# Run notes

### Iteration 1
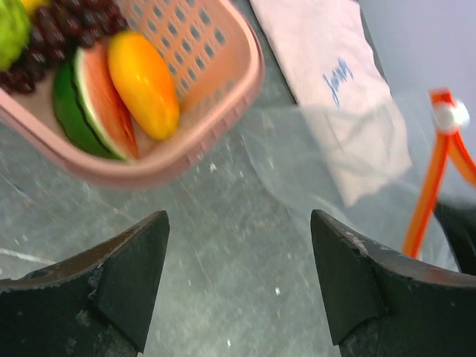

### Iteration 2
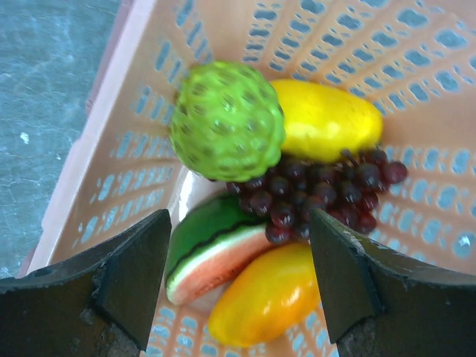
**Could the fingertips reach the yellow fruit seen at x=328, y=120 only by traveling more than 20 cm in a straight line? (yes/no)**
no

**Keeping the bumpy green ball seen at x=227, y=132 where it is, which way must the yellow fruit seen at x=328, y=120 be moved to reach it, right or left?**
left

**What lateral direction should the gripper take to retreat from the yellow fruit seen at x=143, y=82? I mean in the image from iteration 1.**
right

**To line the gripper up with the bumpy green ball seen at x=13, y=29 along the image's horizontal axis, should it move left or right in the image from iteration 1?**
left

